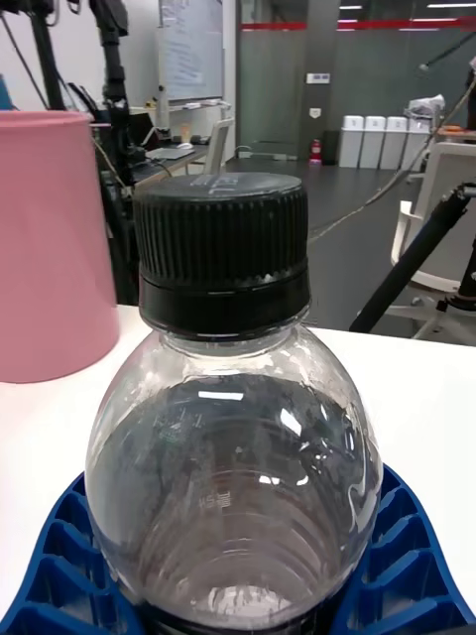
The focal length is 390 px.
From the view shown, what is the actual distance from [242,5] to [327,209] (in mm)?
3949

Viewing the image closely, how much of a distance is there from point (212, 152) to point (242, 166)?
4.040 meters

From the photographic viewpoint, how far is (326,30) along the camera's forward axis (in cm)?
524.4

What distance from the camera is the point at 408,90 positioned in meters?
5.357

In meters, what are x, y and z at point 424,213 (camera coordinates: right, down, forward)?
(0.710, -0.400, 1.443)

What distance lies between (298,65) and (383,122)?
4.933 ft

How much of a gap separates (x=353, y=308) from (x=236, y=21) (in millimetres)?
5534

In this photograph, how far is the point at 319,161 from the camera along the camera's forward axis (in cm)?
606.1

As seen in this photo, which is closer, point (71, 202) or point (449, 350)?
point (71, 202)

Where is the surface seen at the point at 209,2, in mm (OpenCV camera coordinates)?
(-236, -2998, 3611)

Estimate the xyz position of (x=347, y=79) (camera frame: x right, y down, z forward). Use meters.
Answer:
(1.616, -3.455, 5.510)

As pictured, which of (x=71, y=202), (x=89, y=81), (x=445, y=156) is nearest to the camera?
(x=71, y=202)

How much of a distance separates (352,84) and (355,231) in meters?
3.408

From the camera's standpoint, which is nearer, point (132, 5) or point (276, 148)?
point (132, 5)

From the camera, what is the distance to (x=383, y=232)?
339.1cm

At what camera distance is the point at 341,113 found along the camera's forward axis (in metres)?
5.723

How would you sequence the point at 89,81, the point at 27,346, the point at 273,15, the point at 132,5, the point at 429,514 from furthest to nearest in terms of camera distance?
1. the point at 273,15
2. the point at 132,5
3. the point at 89,81
4. the point at 27,346
5. the point at 429,514

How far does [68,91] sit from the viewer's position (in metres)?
2.250

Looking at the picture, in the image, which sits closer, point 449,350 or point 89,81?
point 449,350

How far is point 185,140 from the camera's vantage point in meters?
2.690

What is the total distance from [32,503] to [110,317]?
7.63 inches

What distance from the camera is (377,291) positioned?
0.769 metres

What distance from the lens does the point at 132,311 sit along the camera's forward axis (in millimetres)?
487
